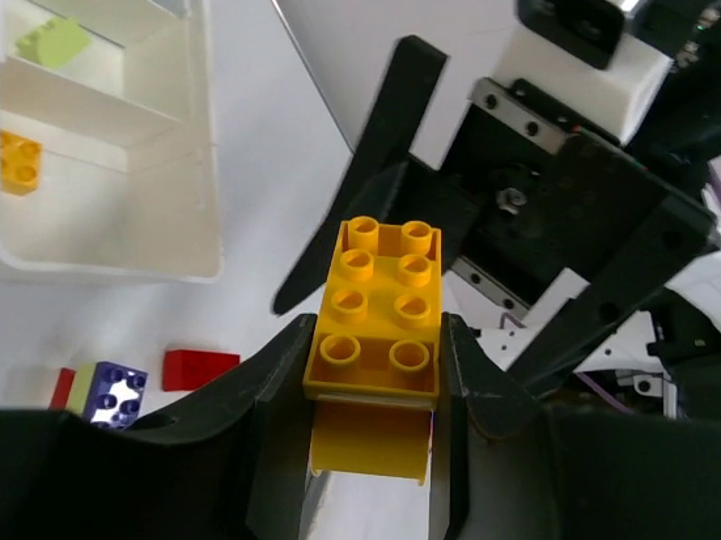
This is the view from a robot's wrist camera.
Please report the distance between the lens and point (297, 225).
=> 59.9cm
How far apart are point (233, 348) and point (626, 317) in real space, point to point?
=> 36.7cm
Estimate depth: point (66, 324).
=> 35.1cm
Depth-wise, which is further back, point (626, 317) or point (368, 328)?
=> Point (626, 317)
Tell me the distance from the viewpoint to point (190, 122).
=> 37.9cm
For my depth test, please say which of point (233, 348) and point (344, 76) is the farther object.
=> Point (344, 76)
